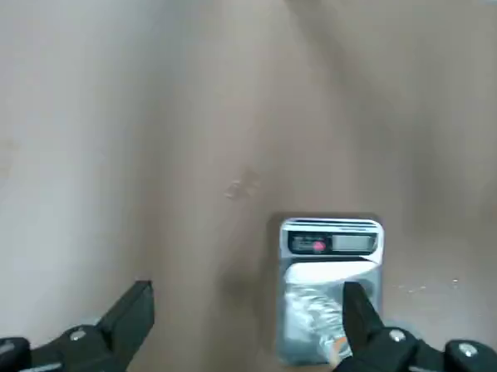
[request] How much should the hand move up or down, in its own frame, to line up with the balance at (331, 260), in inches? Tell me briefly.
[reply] You'd move 3.9 in down.
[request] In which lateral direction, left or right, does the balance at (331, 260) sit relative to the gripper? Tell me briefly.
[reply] It's right for the balance.
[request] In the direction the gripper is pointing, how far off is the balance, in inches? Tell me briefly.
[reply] 11.6 in or so.
